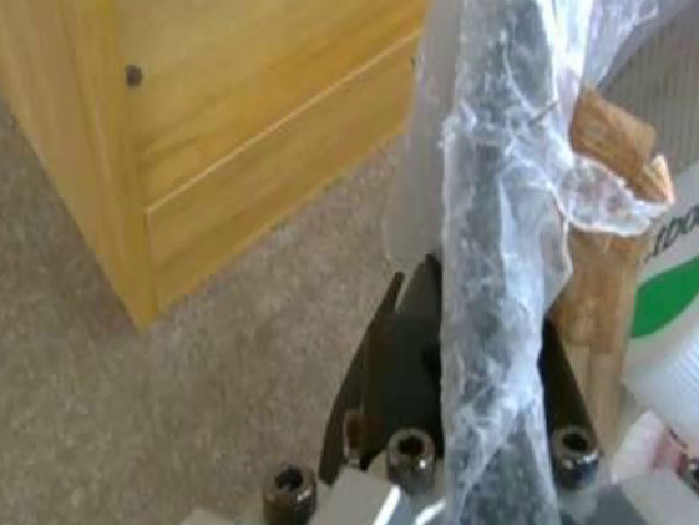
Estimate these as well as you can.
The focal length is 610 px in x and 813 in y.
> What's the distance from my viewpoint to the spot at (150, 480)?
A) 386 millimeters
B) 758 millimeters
A)
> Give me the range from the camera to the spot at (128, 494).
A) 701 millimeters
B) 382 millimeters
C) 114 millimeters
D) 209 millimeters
B)
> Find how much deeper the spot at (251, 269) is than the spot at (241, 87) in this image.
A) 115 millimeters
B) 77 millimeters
B)
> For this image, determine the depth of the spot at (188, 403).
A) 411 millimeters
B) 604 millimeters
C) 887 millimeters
A)
